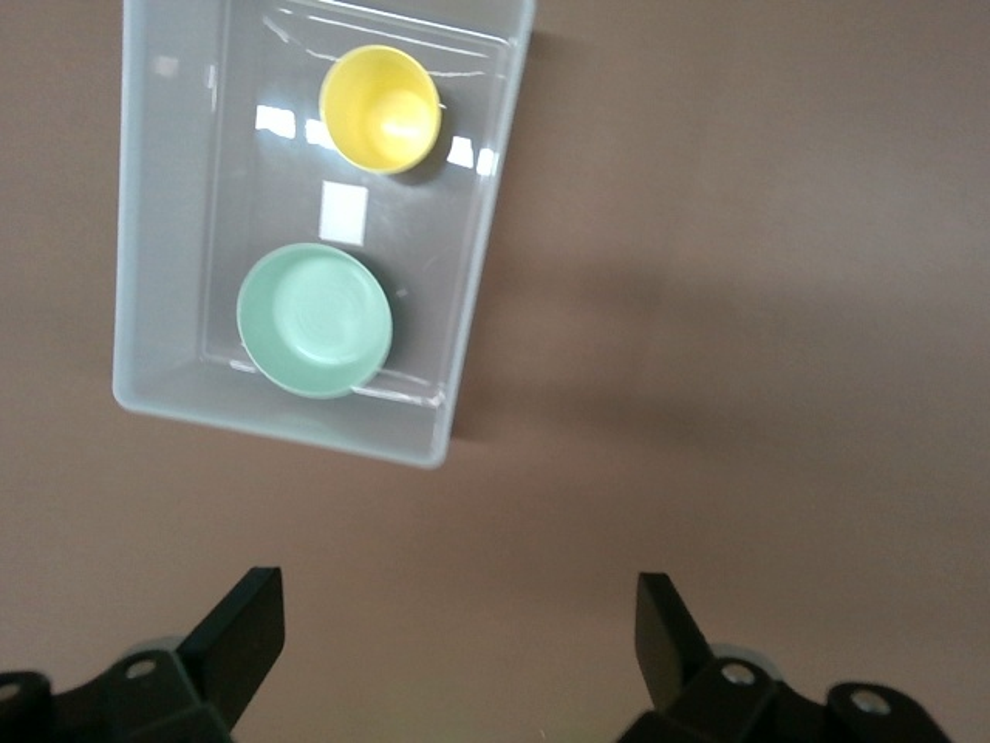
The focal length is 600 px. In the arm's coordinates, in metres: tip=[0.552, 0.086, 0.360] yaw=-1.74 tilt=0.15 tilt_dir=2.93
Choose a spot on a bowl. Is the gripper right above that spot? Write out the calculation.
Bowl: pixel (314, 318)
Going straight down, the gripper lands at: (490, 351)
Error right in the image ≈ -0.147 m
Error up in the image ≈ 0.032 m
Image right, in the arm's axes = (cos(yaw), sin(yaw)) = (cos(-1.74), sin(-1.74)) = (-0.168, -0.986)
Image up, in the arm's axes = (-sin(yaw), cos(yaw)) = (0.986, -0.168)
Move = error right × image right + error up × image up = -0.147 × (-0.168, -0.986) + 0.032 × (0.986, -0.168) = (0.056, 0.140) m
Goal = tip + move = (0.552, 0.086) + (0.056, 0.140) = (0.608, 0.226) m
Distance to move = √(0.056² + 0.140²) = 0.151 m
Lined up (within 0.02 m)? 0.151 ≥ 0.02, so no
